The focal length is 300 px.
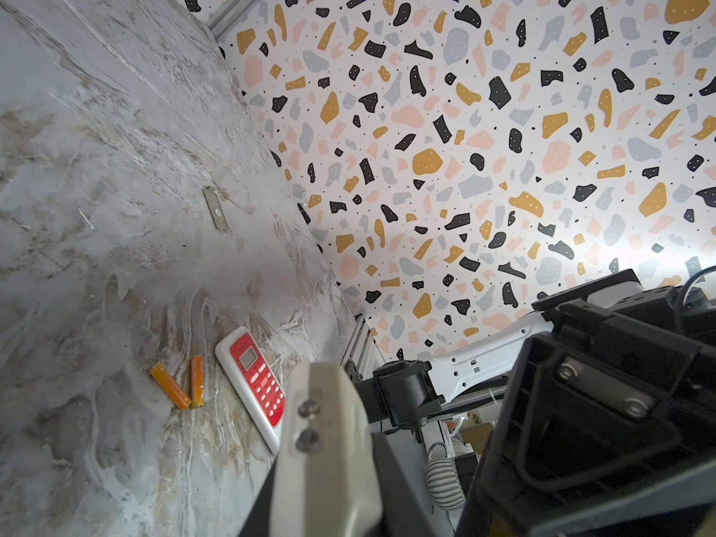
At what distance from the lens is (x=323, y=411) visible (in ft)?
0.223

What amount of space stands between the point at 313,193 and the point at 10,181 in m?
0.593

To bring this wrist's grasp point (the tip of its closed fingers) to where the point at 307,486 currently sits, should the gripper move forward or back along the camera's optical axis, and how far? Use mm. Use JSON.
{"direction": "back", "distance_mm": 36}

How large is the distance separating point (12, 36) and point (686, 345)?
0.482m

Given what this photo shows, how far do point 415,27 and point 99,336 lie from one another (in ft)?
2.490

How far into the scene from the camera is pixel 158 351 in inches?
9.49

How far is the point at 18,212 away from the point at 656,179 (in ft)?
3.220

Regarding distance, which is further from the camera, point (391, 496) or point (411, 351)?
point (411, 351)

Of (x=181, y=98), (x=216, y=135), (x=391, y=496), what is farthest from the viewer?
(x=216, y=135)

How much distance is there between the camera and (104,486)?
17.1cm

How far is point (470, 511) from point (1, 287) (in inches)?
10.88

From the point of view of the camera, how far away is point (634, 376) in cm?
12.9

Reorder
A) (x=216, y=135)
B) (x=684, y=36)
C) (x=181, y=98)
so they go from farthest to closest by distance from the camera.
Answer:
(x=684, y=36)
(x=216, y=135)
(x=181, y=98)

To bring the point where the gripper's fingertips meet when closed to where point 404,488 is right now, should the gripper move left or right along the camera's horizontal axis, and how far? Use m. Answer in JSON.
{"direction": "right", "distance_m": 0.020}

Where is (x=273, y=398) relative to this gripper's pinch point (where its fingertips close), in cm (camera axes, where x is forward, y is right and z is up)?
(23.3, -8.6, -8.2)

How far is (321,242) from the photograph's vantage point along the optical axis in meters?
0.783

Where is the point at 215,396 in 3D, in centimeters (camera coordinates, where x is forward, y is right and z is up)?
(27.6, -13.9, -11.6)

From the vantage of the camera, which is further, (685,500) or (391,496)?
(685,500)

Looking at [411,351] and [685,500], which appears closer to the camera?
[685,500]

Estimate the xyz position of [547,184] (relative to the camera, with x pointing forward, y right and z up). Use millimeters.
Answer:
(707, 408, 168)

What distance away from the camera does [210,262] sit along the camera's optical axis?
346mm

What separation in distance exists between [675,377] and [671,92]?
80.0 cm

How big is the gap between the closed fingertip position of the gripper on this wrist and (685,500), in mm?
114

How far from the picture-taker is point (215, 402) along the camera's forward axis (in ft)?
0.898

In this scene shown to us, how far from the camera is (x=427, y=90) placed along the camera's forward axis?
692 mm

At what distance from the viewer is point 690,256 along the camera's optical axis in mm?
700

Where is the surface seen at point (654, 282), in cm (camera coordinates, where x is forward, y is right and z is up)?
(72.1, 64.0, -3.1)
